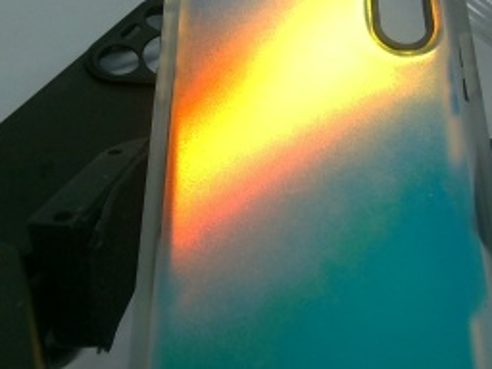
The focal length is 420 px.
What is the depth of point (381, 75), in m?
0.085
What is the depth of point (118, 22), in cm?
19.9
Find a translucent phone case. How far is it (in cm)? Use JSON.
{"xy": [327, 277], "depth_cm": 7.4}
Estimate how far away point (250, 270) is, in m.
0.074
